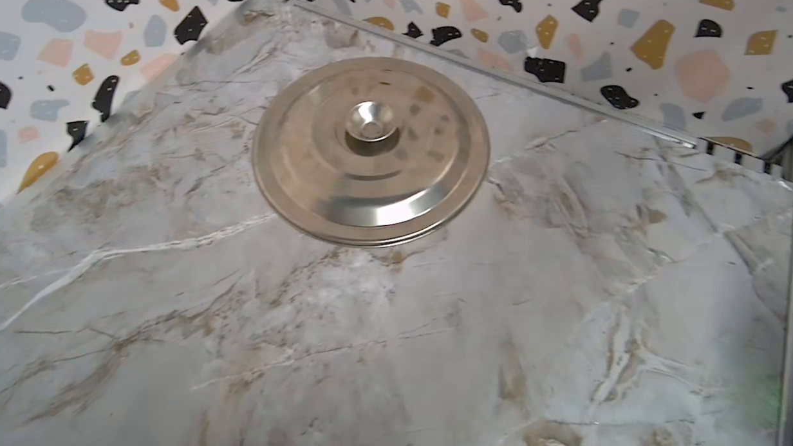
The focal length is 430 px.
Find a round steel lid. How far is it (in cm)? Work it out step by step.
Pixel: (371, 140)
Opposite edges: (253, 151), (488, 151)
Span in pixels = 488 - 253 = 235 px
Physical span ~ 25.8 cm
Depth = focal length * physical span / span in pixels = 430 * 25.8 / 235 = 47.2 cm
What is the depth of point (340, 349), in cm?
36.9
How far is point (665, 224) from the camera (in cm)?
42.8
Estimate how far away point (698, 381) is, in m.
0.353
